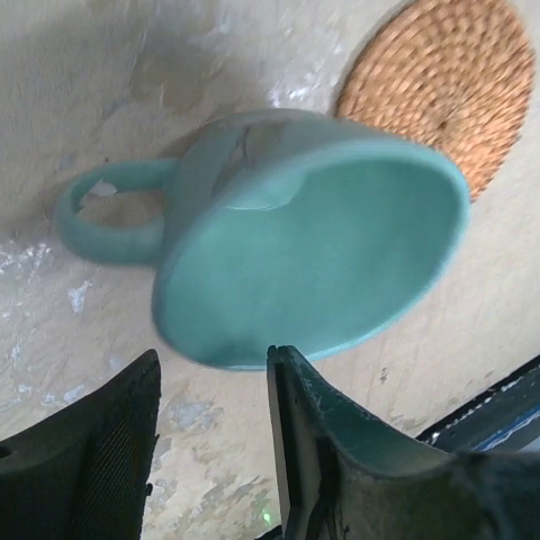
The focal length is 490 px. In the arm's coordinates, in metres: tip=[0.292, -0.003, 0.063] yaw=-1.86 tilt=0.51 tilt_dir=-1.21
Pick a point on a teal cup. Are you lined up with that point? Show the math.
Teal cup: pixel (300, 241)
Where the gripper would land: (220, 354)
Offset right in the image ≈ 0.037 m
Offset up in the image ≈ 0.023 m
Image right, in the arm's axes = (cos(yaw), sin(yaw)) = (cos(-1.86), sin(-1.86)) = (-0.285, -0.958)
Image up, in the arm's axes = (-sin(yaw), cos(yaw)) = (0.958, -0.285)
Move = offset right × image right + offset up × image up = 0.037 × (-0.285, -0.958) + 0.023 × (0.958, -0.285) = (0.011, -0.042) m
Target = tip + move = (0.292, -0.003) + (0.011, -0.042) = (0.303, -0.045) m
Distance to move = √(0.011² + (-0.042)²) = 0.043 m
Lined up (within 0.02 m)? 0.043 ≥ 0.02, so no
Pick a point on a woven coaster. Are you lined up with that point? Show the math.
Woven coaster: pixel (437, 87)
Where the gripper would land: (220, 354)
Offset right in the image ≈ 0.114 m
Offset up in the image ≈ 0.064 m
Image right, in the arm's axes = (cos(yaw), sin(yaw)) = (cos(-1.86), sin(-1.86)) = (-0.285, -0.958)
Image up, in the arm's axes = (-sin(yaw), cos(yaw)) = (0.958, -0.285)
Move = offset right × image right + offset up × image up = 0.114 × (-0.285, -0.958) + 0.064 × (0.958, -0.285) = (0.029, -0.127) m
Target = tip + move = (0.292, -0.003) + (0.029, -0.127) = (0.321, -0.130) m
Distance to move = √(0.029² + (-0.127)²) = 0.130 m
Lined up (within 0.02 m)? 0.130 ≥ 0.02, so no
